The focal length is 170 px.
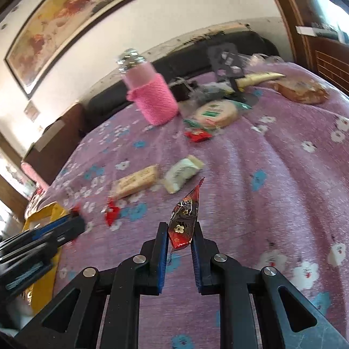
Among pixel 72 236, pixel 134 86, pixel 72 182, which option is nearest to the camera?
pixel 72 236

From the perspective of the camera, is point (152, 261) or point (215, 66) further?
point (215, 66)

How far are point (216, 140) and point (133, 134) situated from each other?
240 mm

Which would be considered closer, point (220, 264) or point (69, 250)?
point (220, 264)

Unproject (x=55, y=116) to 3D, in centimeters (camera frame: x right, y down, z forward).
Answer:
(-161.0, -81.4, 171.9)

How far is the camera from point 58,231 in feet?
0.389

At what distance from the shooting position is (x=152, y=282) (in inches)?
2.37

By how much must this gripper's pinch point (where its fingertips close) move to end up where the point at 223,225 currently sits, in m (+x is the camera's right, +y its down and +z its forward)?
(0.044, 0.004, 0.022)

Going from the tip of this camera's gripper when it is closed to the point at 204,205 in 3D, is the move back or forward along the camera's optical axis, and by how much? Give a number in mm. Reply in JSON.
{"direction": "forward", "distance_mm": 47}

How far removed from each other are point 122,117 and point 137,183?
399 millimetres

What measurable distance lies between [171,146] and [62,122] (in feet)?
5.209

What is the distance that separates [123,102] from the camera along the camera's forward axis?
1.363 meters

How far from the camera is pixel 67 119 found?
136.7 cm

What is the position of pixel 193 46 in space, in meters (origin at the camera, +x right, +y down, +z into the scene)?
(0.149, -1.066, 1.062)

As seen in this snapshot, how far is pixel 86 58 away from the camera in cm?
121.6

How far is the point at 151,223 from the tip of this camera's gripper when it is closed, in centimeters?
7.2

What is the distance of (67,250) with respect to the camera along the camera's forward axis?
0.224m

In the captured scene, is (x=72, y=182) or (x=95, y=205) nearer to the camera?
(x=95, y=205)

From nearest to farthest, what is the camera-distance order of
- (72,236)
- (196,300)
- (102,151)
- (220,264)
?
(220,264)
(196,300)
(72,236)
(102,151)

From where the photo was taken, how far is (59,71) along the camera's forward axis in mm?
1273

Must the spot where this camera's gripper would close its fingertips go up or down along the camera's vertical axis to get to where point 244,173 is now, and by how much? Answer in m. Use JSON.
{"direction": "up", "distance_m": 0.046}

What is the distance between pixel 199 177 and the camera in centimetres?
20.2

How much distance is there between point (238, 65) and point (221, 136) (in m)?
0.155

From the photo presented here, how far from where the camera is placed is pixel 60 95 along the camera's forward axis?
151.1cm

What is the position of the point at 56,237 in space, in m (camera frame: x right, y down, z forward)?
(-0.106, 0.054, 0.112)

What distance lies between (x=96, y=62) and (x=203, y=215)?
1.824 m

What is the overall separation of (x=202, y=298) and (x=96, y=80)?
6.303 ft
